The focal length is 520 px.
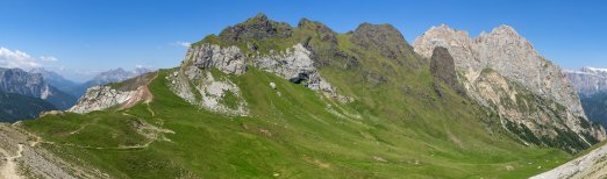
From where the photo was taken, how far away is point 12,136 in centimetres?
8829

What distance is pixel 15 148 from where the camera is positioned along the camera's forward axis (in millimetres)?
75902

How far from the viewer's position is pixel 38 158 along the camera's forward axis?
76145 millimetres

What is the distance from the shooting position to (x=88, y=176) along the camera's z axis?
81.7 metres
